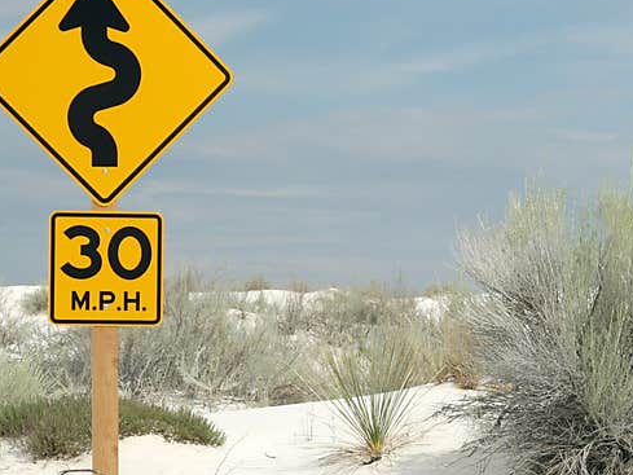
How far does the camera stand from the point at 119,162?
6868 millimetres

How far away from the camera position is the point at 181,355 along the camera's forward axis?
660 inches

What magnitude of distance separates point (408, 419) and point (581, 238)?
12.0 feet

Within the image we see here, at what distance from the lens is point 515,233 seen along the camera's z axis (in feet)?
32.7

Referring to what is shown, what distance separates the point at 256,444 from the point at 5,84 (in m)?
6.50

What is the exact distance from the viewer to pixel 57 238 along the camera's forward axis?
6774 mm

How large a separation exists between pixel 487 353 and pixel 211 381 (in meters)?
7.91

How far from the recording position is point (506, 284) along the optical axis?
9.81 metres

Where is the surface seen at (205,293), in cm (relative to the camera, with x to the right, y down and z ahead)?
(-189, 95, 1861)

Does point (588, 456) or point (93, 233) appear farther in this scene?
point (588, 456)

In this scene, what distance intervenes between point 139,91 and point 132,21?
0.45 m

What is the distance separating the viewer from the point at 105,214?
22.3 ft

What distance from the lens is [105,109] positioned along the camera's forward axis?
691 centimetres

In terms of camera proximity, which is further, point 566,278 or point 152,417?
point 152,417

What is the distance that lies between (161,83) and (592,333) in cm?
390

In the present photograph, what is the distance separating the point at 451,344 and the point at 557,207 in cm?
507

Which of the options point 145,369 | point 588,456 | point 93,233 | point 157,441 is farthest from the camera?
point 145,369

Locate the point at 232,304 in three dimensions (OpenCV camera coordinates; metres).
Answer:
(-1.53, 1.23, 19.91)

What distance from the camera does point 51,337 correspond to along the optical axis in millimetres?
17714

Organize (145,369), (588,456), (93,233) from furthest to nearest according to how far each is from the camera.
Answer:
(145,369) → (588,456) → (93,233)

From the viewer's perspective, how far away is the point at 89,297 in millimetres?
6763

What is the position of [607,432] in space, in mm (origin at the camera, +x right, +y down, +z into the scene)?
(2259, 1515, 8385)
